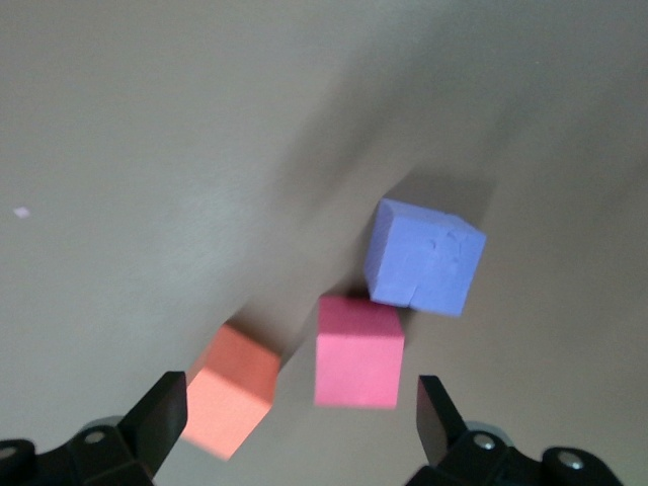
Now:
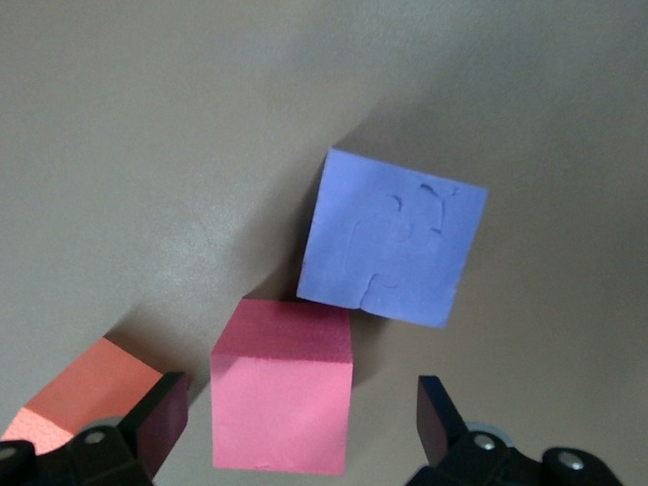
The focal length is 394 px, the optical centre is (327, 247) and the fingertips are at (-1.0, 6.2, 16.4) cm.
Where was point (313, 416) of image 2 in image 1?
[380, 371]
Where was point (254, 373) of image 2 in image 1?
[341, 345]
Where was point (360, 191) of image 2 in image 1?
[412, 237]
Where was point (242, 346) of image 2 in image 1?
[333, 329]
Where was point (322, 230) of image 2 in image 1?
[388, 260]
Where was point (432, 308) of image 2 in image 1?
[452, 306]
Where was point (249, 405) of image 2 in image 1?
[341, 364]
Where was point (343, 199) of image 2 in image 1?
[401, 242]
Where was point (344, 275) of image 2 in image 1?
[400, 286]
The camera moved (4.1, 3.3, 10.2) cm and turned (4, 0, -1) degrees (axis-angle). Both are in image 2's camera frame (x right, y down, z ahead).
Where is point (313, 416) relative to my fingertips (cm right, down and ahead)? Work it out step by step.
Same point in image 1: (380, 371)
Lens distortion: small
Corrected for the turn = (380, 371) rotated by (-4, 0, 1) degrees = (379, 403)
Parallax in x = 379 - 313 = 66 px
Pixels from centre = 379 - 327 = 52 px
Depth = (focal length · move right - pixels from centre · move ahead) / parallax = (394 · 4.1 - 52 · 10.2) / 66 = (1615.4 - 530.4) / 66 = 1085 / 66 = 16.4 cm
Right of the camera = (x - centre x) · depth / focal length = (313 - 327) · 16.4 / 394 = -0.6 cm
Down from the camera = (y - centre y) · depth / focal length = (416 - 247) · 16.4 / 394 = 7.0 cm
From the fingertips = (right, down, depth) - fingertips = (-0.6, 7.0, 16.4) - (-1.0, 6.2, 16.4) = (0.4, 0.8, 0.0) cm
Between the fingers? yes
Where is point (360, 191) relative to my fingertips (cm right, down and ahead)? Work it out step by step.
Same point in image 1: (412, 237)
Lens distortion: small
Corrected for the turn = (412, 237) rotated by (-4, 0, 1) degrees = (412, 266)
Parallax in y = 266 - 191 = 75 px
Pixels from centre = 266 - 247 = 19 px
Depth = (focal length · move down - pixels from centre · move ahead) / parallax = (394 · 3.3 - 19 · 10.2) / 75 = (1300.2 - 193.8) / 75 = 1106.4 / 75 = 14.8 cm
Right of the camera = (x - centre x) · depth / focal length = (360 - 327) · 14.8 / 394 = 1.2 cm
Down from the camera = (y - centre y) · depth / focal length = (191 - 247) · 14.8 / 394 = -2.1 cm
From the fingertips = (right, down, depth) - fingertips = (1.2, -2.1, 14.8) - (-1.0, 6.2, 16.4) = (2.2, -8.3, -1.6) cm
Between the fingers? no
